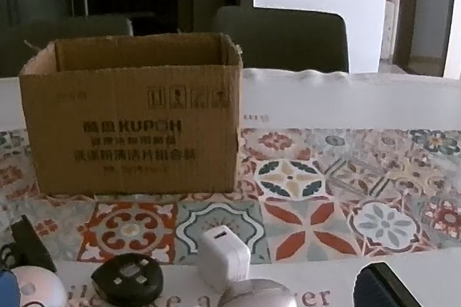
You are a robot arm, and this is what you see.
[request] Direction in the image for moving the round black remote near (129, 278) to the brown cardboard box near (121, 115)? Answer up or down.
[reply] Up
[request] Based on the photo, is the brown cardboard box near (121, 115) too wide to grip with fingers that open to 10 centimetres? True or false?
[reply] True
